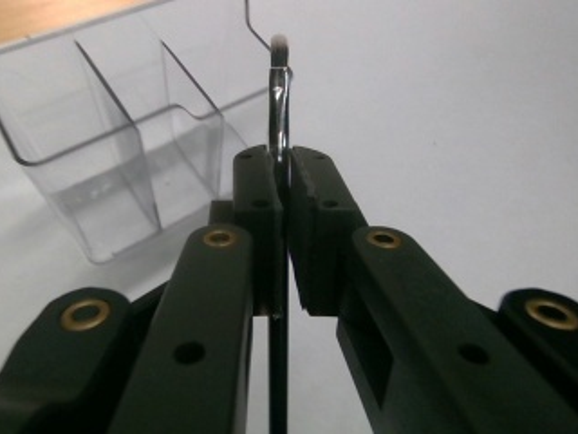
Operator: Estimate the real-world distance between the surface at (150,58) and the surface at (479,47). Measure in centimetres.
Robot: 32.3
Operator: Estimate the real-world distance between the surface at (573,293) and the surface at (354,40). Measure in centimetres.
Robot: 25.8
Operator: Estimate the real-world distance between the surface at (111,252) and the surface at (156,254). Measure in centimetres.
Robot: 2.6
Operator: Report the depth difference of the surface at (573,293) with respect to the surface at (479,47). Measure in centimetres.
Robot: -11.4
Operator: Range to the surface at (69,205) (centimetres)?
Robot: 16.6
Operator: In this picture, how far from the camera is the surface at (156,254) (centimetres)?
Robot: 22.8
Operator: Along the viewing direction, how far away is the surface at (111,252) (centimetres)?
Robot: 22.2
